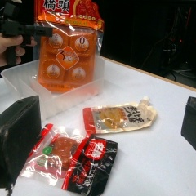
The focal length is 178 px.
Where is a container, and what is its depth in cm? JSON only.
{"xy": [19, 78], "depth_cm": 46.3}
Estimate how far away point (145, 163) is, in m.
0.299
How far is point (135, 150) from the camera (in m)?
0.323
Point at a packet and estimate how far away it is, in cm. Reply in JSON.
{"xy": [68, 53], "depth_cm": 46.9}
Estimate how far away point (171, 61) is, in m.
1.918
